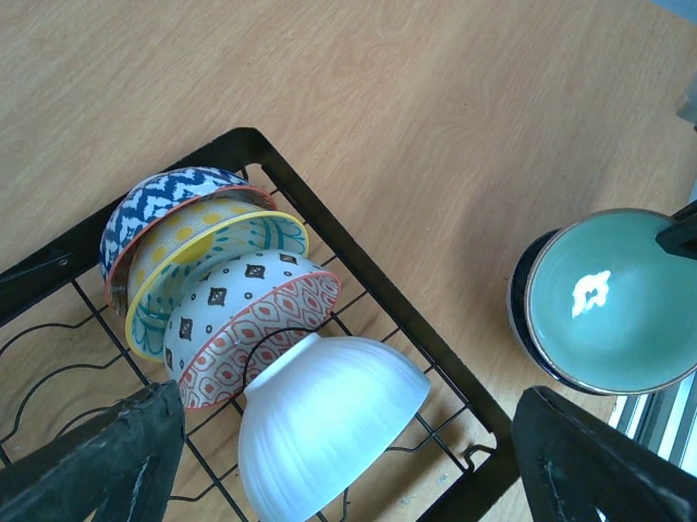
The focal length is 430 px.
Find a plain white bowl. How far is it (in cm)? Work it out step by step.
Pixel: (338, 397)
Edges: (244, 486), (391, 348)
Span in pixels = √((391 - 244)² + (486 - 348)²) = 202 px
Real span ≈ 10.1 cm
Distance from the camera = focal length · real span / span in pixels = 430 · 10.1 / 202 = 21.5 cm
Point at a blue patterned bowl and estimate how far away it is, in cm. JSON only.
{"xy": [163, 193], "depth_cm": 22.5}
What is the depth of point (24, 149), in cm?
35.0
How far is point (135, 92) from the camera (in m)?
0.374
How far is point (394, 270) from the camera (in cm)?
34.7
